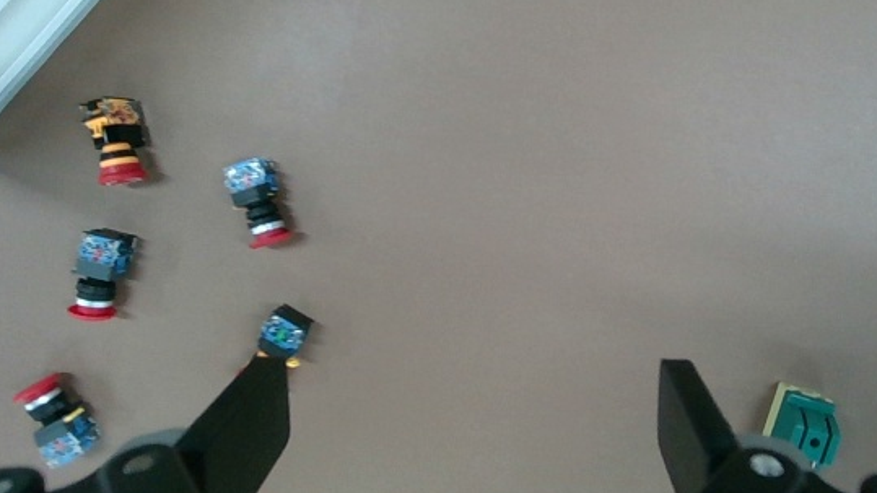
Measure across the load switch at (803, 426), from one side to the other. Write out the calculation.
Physical size: about 4.9 cm
Edges: (794, 445), (819, 394)
Size in pixels = sqrt((819 - 794)^2 + (445 - 394)^2) = 57 px
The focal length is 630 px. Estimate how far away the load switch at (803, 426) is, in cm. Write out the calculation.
Distance = focal length * physical size / size in pixels = 630 * 4.9 / 57 = 54.2 cm
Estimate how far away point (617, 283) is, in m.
0.58
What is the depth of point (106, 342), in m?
0.59
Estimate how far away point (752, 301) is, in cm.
57.6
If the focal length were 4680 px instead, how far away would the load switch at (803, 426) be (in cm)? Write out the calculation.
Distance = focal length * physical size / size in pixels = 4680 * 4.9 / 57 = 402.3 cm
